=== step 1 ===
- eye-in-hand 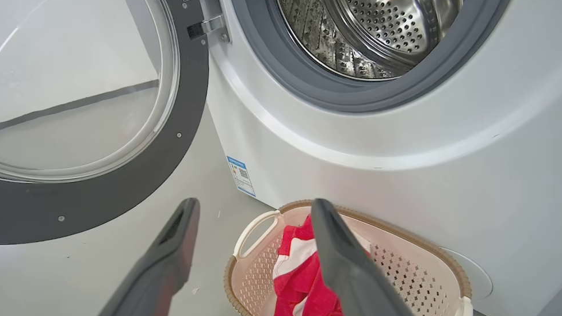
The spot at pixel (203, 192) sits 0.765 m from the camera.
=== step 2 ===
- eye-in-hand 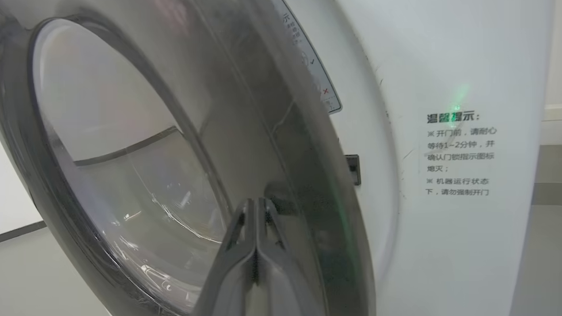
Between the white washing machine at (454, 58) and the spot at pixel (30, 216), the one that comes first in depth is the white washing machine at (454, 58).
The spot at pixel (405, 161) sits 0.165 m from the camera.
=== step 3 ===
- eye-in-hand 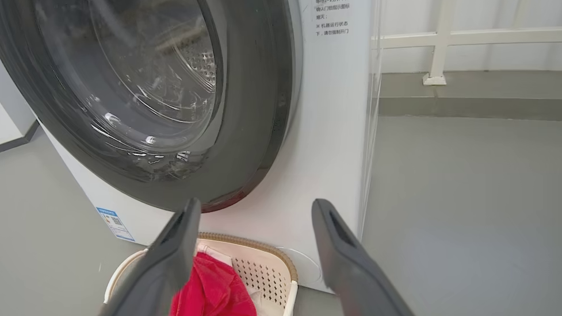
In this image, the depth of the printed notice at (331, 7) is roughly 0.249 m.
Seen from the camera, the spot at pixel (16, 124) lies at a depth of 1.194 m.
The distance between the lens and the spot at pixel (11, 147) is 1.244 m.
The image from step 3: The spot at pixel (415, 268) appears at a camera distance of 0.552 m.
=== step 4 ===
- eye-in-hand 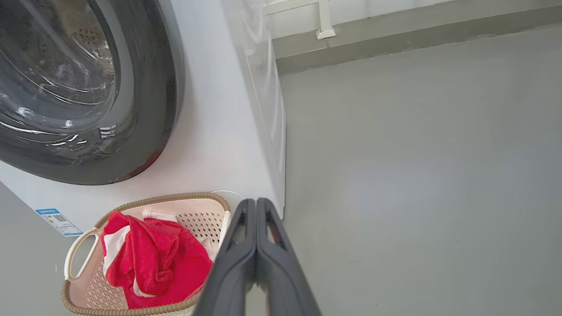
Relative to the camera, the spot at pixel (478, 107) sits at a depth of 0.749 m.
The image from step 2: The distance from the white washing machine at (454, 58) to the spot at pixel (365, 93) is 0.044 m.
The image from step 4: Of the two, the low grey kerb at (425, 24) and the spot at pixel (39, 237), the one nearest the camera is the spot at pixel (39, 237).
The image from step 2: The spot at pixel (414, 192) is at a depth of 0.168 m.
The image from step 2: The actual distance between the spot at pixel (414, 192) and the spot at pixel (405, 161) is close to 0.019 m.
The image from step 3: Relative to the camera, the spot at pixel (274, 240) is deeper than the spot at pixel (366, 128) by 0.136 m.
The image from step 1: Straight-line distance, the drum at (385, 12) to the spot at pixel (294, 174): 0.388 m.
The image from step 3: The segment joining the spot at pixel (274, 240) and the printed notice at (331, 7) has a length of 0.340 m.
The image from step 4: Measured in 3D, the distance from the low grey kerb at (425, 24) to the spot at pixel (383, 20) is 0.166 m.
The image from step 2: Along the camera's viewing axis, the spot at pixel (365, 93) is 0.163 m out.
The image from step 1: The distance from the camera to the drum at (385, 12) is 0.603 m.
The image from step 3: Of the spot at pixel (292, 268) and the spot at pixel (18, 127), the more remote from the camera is the spot at pixel (18, 127).
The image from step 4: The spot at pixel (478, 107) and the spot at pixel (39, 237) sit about 1.215 m from each other.
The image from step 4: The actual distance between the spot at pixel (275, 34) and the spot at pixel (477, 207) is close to 0.949 m.
